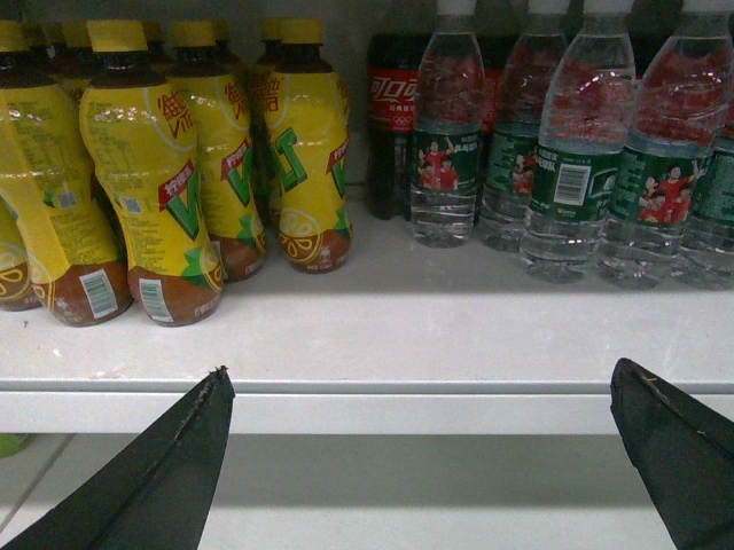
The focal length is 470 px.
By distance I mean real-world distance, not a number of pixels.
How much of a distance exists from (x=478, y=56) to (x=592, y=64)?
0.10 m

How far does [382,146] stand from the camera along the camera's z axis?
0.48 metres

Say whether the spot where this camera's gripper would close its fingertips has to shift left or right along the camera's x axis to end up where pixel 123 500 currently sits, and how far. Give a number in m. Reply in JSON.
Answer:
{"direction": "left", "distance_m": 0.044}

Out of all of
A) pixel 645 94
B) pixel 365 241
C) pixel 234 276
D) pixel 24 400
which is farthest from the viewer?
pixel 365 241

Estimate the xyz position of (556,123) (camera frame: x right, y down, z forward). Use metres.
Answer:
(0.136, -0.128, 0.349)

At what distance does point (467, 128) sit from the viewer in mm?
408

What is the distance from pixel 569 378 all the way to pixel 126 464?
0.29 meters

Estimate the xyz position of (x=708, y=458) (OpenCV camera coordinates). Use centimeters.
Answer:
(5.4, 2.7, 7.5)

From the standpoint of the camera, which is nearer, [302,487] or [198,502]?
[198,502]

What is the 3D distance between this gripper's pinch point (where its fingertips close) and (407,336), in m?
0.25

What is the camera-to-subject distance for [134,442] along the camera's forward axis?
0.08 meters

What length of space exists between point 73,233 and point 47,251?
0.069 ft

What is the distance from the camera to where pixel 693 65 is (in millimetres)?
315

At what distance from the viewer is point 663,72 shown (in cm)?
32.4

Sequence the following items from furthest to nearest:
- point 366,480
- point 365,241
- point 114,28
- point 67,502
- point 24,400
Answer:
1. point 366,480
2. point 365,241
3. point 24,400
4. point 114,28
5. point 67,502

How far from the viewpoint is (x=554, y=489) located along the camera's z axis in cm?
51.8

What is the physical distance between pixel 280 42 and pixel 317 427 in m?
0.28

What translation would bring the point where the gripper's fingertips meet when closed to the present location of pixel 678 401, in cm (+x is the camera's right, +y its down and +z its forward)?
(4.6, -0.3, -1.7)

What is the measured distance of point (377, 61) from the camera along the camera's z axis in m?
0.44

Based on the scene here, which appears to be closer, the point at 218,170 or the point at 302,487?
the point at 218,170

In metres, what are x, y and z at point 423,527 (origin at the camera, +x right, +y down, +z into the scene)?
(0.048, 0.247, 0.481)

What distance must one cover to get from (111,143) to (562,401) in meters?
0.32

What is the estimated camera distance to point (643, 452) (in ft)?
0.29

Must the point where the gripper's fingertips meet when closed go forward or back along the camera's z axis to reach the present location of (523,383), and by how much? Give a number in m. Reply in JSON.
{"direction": "forward", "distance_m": 0.204}

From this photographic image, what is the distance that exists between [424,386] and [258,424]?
11.2 cm

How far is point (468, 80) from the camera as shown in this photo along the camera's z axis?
39.2 cm
